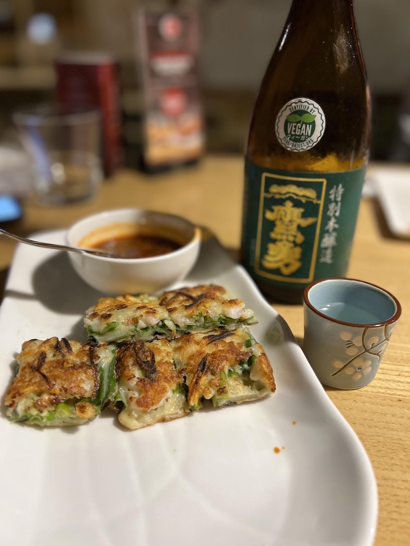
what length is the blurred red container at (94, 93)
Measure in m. 0.131
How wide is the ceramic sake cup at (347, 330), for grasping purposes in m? 0.049
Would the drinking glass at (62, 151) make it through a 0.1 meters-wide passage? yes
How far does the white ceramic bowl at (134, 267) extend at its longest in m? 0.085
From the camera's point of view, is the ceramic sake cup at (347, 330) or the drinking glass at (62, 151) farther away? drinking glass
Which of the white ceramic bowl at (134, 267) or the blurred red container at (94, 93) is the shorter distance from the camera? white ceramic bowl
